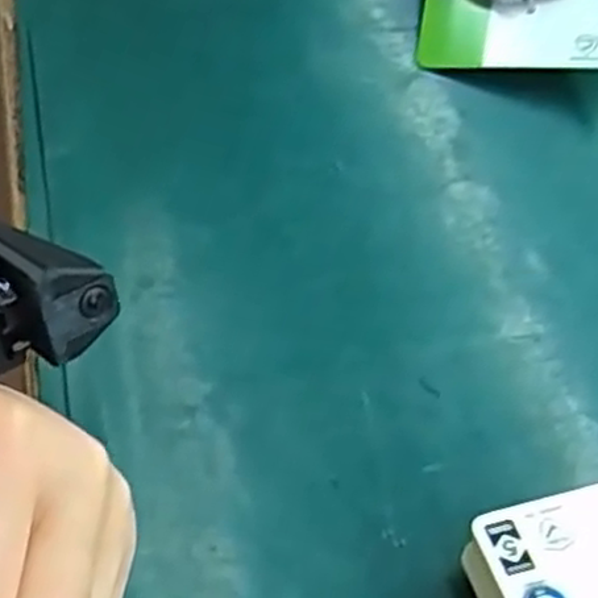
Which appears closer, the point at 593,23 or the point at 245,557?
the point at 245,557

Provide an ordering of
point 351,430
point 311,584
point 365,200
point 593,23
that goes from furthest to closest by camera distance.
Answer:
point 593,23 → point 365,200 → point 351,430 → point 311,584

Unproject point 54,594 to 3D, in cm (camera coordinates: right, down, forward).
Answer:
(-4.6, 5.6, 16.5)

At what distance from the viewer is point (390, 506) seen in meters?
0.339

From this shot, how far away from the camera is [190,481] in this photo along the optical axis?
33.4 centimetres

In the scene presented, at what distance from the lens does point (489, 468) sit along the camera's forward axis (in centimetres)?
35.3

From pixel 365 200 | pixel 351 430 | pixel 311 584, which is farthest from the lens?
pixel 365 200

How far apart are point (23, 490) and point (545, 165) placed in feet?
1.125

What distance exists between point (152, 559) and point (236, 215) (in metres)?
0.178

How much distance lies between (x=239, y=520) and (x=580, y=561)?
112mm

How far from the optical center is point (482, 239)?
1.362 ft

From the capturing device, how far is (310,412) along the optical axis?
1.175 feet

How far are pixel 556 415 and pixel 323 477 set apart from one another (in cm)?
9.4

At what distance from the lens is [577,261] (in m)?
0.412

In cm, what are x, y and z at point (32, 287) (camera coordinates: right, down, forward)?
(-8.0, -0.3, 26.9)

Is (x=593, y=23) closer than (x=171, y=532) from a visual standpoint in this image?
No

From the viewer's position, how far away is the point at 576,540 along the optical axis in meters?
0.302

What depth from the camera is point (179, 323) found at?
38.1 centimetres

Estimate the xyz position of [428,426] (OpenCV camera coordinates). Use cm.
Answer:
(4.8, 5.0, 36.2)

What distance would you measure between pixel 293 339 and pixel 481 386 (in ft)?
0.247

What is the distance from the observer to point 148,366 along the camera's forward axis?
1.181 feet

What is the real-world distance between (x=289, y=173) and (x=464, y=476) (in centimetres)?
16.8
